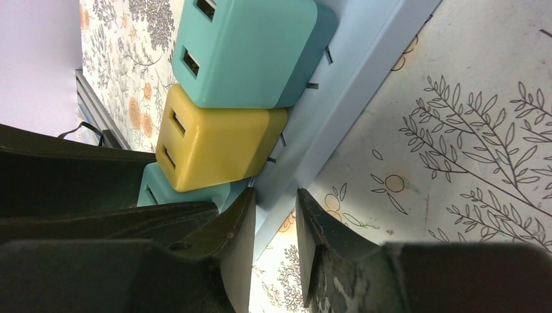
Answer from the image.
depth of the spot at pixel [297, 295]
Report lengths in centimeters.
Answer:
18.0 cm.
Distance between the spot at pixel [420, 195] and the spot at pixel [356, 242] please
Report lengths in centimeters.
Answer:
5.5 cm.
Is the spot at pixel [489, 175] nearer to the camera than the spot at pixel [356, 242], or the other way round?
Answer:
The spot at pixel [356, 242].
How much distance separates the camera from the spot at pixel [139, 259] (centimeters)?
Answer:
3.3 cm.
How far away does the spot at pixel [97, 227] sit from the point where this was shot (centimeters)?
Answer:
8.6 cm.
Which is farther from the spot the photo was taken from, the spot at pixel [420, 195] or the spot at pixel [508, 95]?
Answer:
The spot at pixel [420, 195].
